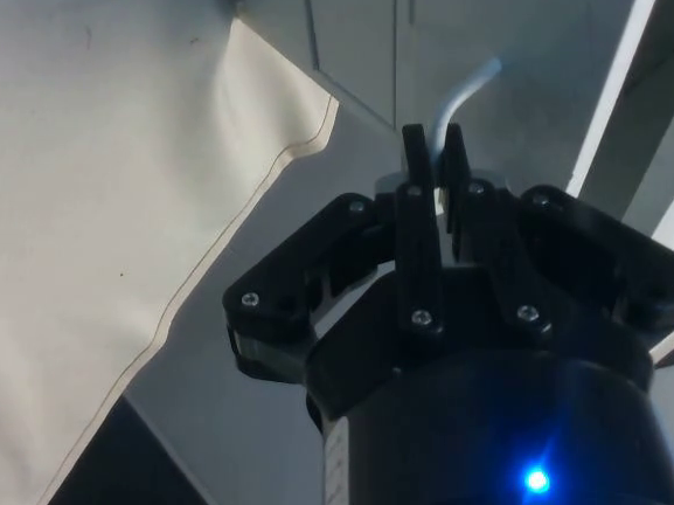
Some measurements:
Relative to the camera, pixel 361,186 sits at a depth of 55 inches.
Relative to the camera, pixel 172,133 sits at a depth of 22 inches.
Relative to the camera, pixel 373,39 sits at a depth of 16 inches.
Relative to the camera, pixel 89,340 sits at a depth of 27 inches.
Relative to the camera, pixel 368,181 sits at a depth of 54 inches.
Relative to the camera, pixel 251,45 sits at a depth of 22 inches.
